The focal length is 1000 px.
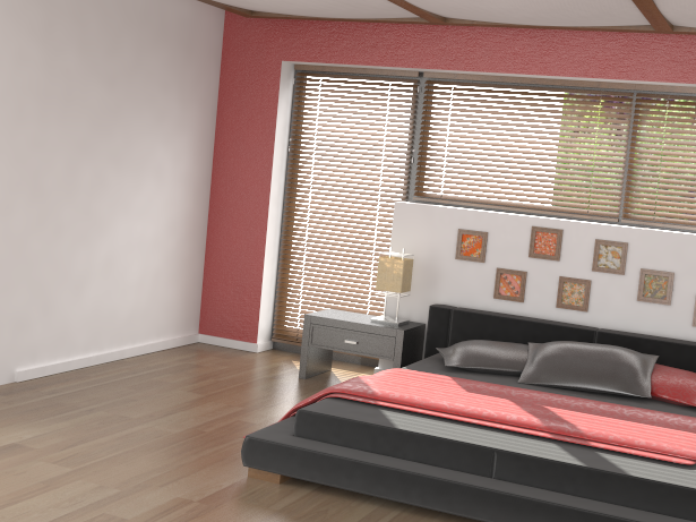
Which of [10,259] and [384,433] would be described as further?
[10,259]

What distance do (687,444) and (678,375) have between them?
121cm

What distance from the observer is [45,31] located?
5663mm

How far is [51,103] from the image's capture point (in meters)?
5.78

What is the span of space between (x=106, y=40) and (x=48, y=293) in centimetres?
157

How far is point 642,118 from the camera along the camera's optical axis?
248 inches

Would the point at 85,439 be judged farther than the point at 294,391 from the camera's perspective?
No

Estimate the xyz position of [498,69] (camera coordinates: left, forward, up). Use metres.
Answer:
(-0.98, 6.49, 1.24)

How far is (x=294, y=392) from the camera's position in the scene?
6.17 metres

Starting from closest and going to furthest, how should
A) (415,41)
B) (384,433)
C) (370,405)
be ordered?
(384,433), (370,405), (415,41)

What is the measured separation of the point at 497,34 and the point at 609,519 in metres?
3.63

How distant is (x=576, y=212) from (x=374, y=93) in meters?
1.66

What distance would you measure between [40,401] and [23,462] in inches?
42.1

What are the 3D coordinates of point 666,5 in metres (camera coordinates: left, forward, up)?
(-1.60, 4.98, 1.28)

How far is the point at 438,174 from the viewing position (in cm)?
688

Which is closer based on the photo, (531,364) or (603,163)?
(531,364)

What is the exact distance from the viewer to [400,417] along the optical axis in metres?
4.51

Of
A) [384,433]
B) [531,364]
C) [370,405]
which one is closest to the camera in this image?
[384,433]

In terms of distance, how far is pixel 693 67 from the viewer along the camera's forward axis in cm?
599

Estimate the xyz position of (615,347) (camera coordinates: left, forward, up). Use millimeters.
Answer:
(-1493, 5564, -481)

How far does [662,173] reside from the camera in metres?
6.27

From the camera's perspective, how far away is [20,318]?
5778mm

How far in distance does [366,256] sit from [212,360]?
4.26ft
